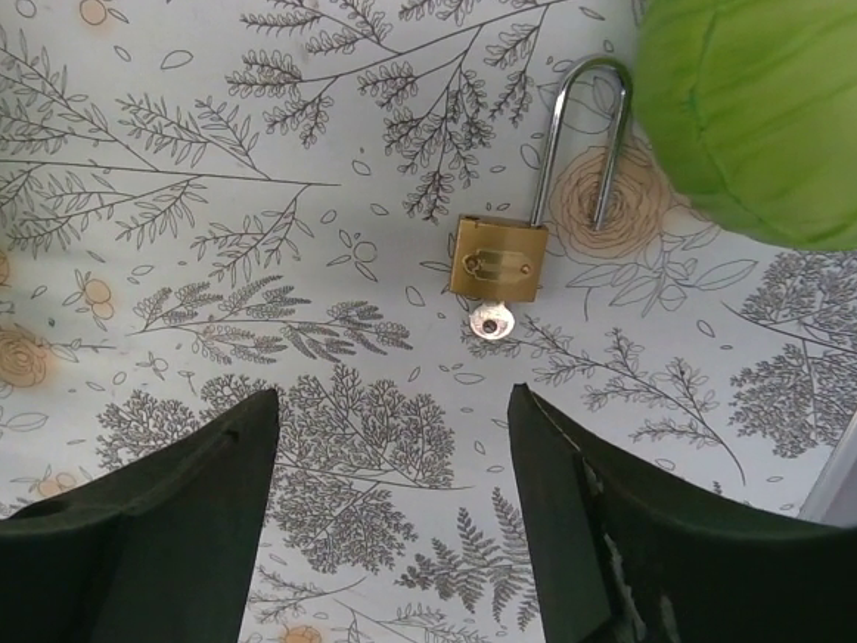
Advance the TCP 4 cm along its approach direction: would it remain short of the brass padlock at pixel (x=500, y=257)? yep
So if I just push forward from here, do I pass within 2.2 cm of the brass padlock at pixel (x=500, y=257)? nope
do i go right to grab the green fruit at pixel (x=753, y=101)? yep
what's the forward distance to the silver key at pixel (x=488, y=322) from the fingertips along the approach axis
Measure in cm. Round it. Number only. 6
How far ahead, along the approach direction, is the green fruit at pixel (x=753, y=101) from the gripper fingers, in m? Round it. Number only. 0.03
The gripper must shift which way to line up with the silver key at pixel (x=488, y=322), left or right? right
